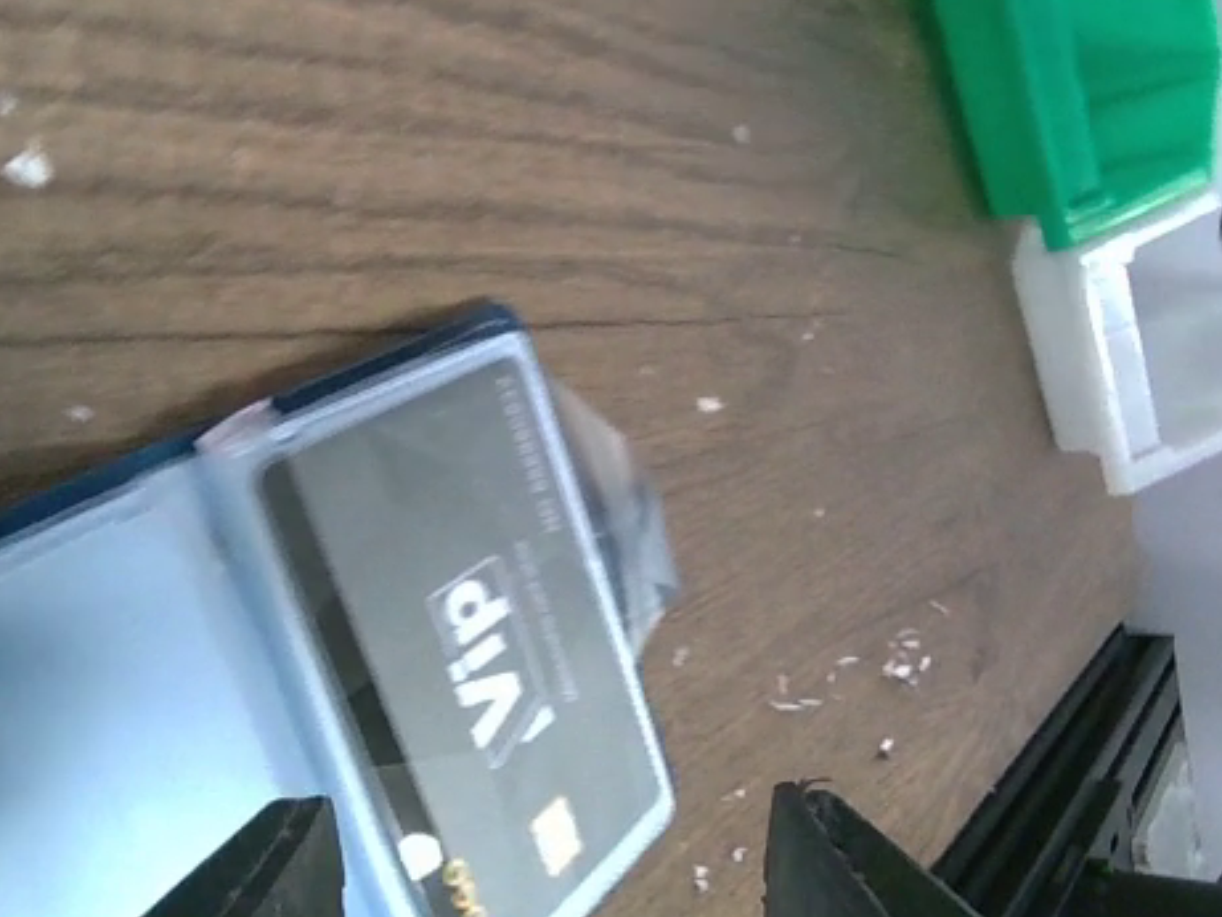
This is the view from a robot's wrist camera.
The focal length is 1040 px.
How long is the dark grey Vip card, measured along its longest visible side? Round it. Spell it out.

eight centimetres

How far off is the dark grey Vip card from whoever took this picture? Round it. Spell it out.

fifteen centimetres

